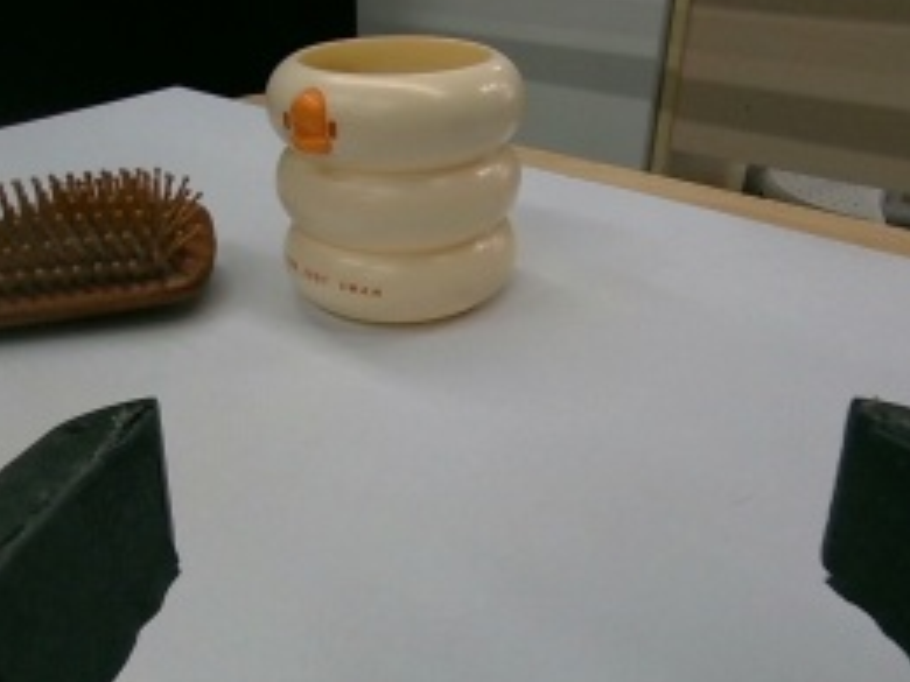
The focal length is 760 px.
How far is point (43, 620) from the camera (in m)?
0.067
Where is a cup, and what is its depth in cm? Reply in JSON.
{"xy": [397, 176], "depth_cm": 28.4}
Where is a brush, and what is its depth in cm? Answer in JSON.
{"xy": [47, 243], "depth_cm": 32.4}
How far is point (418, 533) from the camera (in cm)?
22.2
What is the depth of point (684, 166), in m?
1.545
